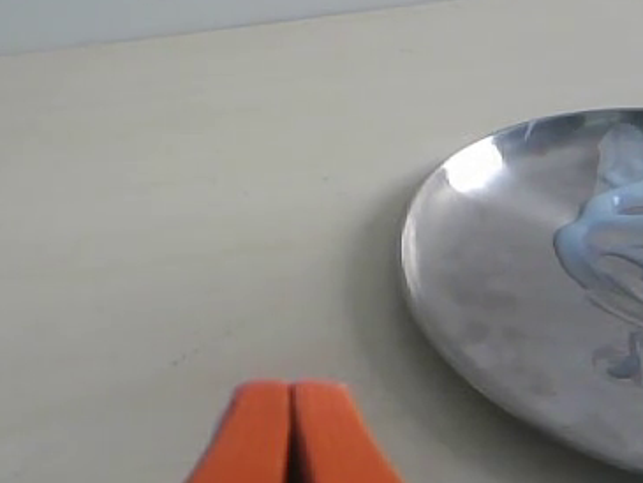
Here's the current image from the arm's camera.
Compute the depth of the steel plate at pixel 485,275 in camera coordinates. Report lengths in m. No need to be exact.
The camera sees the steel plate at pixel 485,275 at a depth of 0.40 m.
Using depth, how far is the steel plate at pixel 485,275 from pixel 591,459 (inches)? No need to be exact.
The Euclidean distance from the steel plate at pixel 485,275 to pixel 591,459 measures 4 in.
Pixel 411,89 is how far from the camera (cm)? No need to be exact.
Pixel 411,89 lies at roughly 55 cm from the camera.
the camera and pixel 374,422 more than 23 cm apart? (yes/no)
yes
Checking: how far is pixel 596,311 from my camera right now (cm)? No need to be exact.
In camera coordinates, pixel 596,311 has a depth of 38 cm.
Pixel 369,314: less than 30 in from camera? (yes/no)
yes
